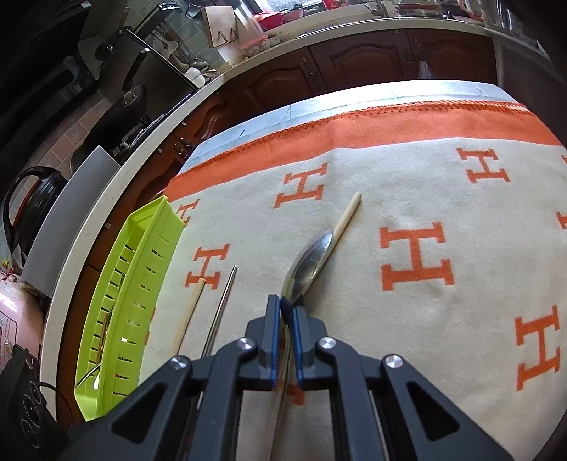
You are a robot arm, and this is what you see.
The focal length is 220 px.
The actual distance between the spoon at (312, 266) and the wooden chopstick at (345, 218) is close to 4.7 centimeters.
Of the spoon at (312, 266) and the wooden chopstick at (345, 218), nearest the camera position is the spoon.
The estimated depth of the spot at pixel (316, 360) from the camera is 7.4 centimeters.
Comparing the spot at pixel (224, 376) with the spot at pixel (121, 360), the nearer to the camera is the spot at pixel (224, 376).
The segment joining the spot at pixel (240, 376) and the spot at pixel (272, 317) has a length of 3.7 centimeters.
Of the spot at pixel (448, 175) and the spot at pixel (240, 376), the camera is closer to the spot at pixel (240, 376).
